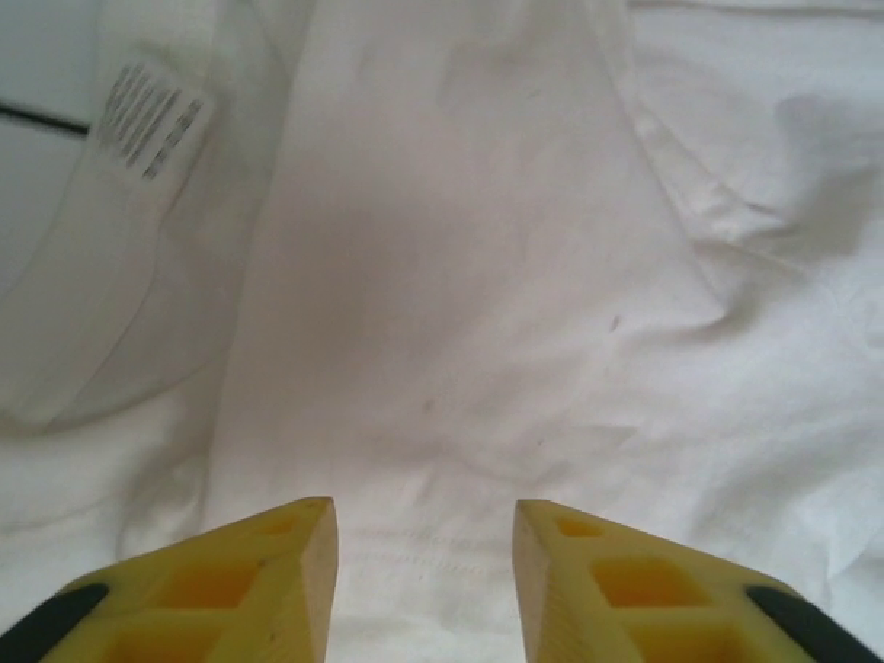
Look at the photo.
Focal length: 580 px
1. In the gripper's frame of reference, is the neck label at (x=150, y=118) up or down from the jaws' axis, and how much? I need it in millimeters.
52 mm up
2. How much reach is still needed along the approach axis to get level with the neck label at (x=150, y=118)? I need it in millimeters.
Approximately 88 mm
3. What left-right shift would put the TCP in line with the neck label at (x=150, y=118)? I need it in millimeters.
72 mm to the left
